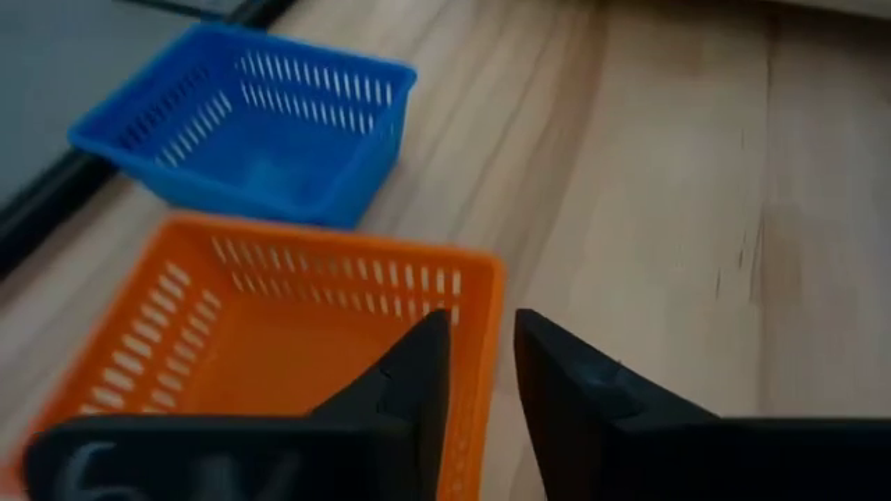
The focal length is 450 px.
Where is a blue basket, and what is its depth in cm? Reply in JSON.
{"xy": [255, 123], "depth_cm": 30.8}
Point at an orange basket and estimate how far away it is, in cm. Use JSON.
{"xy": [261, 308], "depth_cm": 23.4}
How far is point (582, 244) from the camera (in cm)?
25.4
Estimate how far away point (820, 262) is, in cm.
24.4
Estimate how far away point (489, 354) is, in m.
0.163
